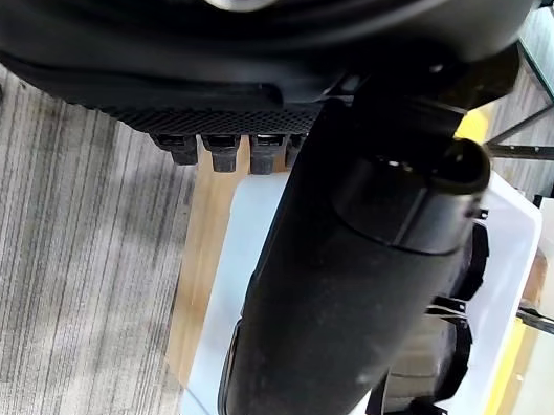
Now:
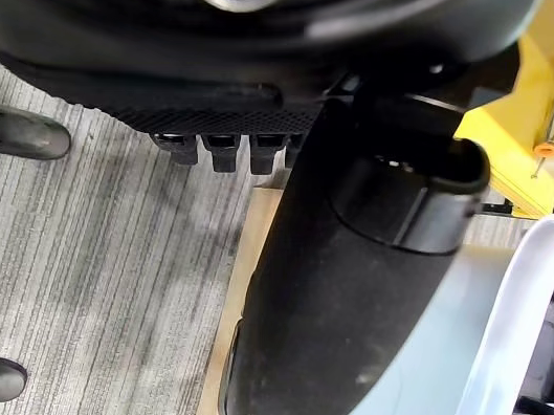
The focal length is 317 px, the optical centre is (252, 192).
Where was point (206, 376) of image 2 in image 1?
[173, 317]
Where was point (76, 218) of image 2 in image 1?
[20, 173]
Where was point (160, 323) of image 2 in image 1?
[122, 272]
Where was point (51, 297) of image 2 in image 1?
[6, 253]
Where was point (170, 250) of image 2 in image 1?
[124, 202]
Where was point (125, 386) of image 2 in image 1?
[94, 331]
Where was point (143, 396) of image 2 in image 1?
[113, 339]
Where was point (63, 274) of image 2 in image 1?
[14, 230]
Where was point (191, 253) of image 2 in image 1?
[145, 203]
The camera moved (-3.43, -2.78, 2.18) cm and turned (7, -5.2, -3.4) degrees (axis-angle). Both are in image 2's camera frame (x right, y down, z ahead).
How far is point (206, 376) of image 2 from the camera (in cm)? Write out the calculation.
Match in image 1: (173, 317)
Lens distortion: small
Corrected for the turn = (173, 317) rotated by (-7, 5.2, 3.4) degrees = (191, 357)
Shift in y = 357 − 376 = -19 px
Pixels from centre = 357 − 192 = 165 px
Depth = (focal length × move down − pixels from centre × move ahead) / shift = (317 × (-2.78) − 165 × 2.18) / (-19) = (-881.26 − 359.7) / (-19) = -1240.96 / (-19) = 65.3 cm
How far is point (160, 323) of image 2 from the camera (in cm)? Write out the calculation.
Match in image 1: (122, 272)
Lens distortion: small
Corrected for the turn = (122, 272) rotated by (-7, 5.2, 3.4) degrees = (145, 304)
Shift in y = 304 − 323 = -19 px
Pixels from centre = 304 − 192 = 112 px
Depth = (focal length × move down − pixels from centre × move ahead) / shift = (317 × (-2.78) − 112 × 2.18) / (-19) = (-881.26 − 244.16) / (-19) = -1125.42 / (-19) = 59.2 cm
